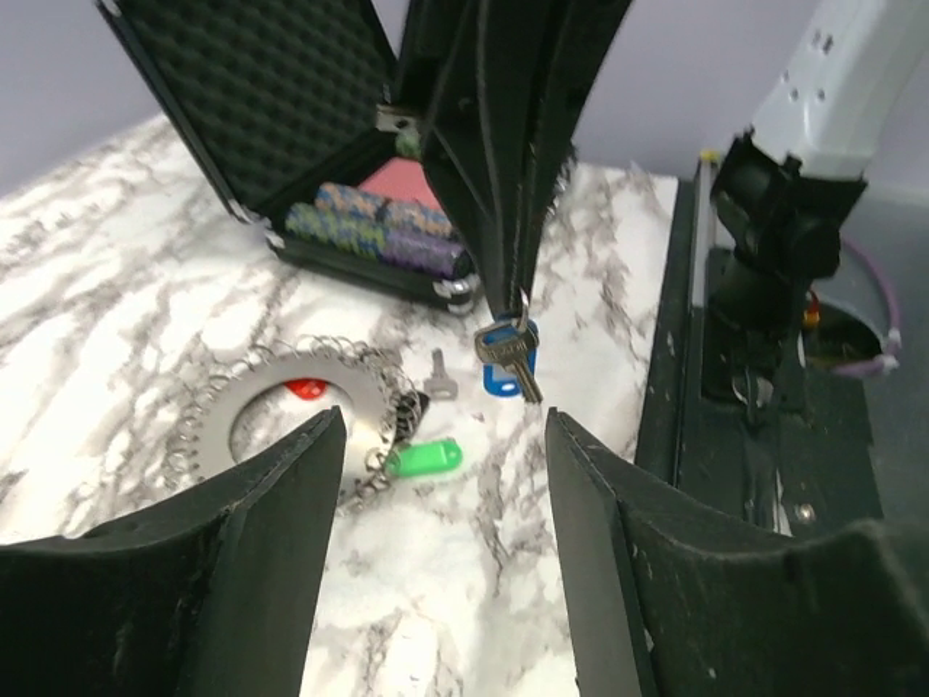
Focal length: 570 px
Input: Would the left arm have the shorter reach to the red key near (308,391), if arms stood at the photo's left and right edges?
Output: Yes
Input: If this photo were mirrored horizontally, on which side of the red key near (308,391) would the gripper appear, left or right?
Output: Left
